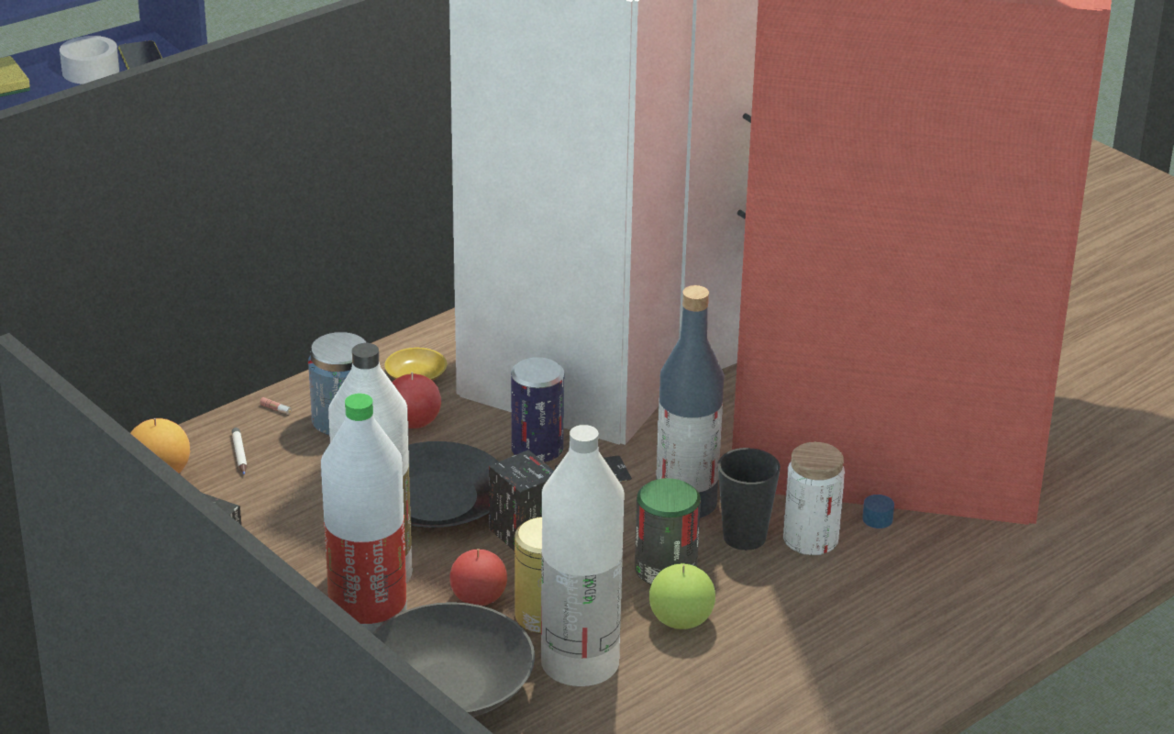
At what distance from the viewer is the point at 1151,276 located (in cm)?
343.7

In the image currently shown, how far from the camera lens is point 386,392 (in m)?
2.686

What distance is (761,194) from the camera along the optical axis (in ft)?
9.062

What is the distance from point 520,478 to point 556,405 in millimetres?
175

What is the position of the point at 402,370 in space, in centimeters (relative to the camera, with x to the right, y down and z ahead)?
(-24.5, 0.4, 319.8)

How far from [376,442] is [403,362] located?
61.8 centimetres

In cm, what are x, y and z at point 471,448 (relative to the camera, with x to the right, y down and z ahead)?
(-14.4, 10.1, 301.7)

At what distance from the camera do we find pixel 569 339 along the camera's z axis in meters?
3.022

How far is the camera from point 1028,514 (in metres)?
2.932

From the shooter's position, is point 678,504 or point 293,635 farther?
point 678,504

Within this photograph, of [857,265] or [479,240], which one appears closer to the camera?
[857,265]

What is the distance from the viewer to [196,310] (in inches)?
132.28

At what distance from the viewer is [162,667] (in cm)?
281.0

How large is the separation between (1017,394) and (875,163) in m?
0.344

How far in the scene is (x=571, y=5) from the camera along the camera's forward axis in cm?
277.4

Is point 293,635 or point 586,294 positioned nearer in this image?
point 293,635

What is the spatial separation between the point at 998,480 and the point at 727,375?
1.457ft
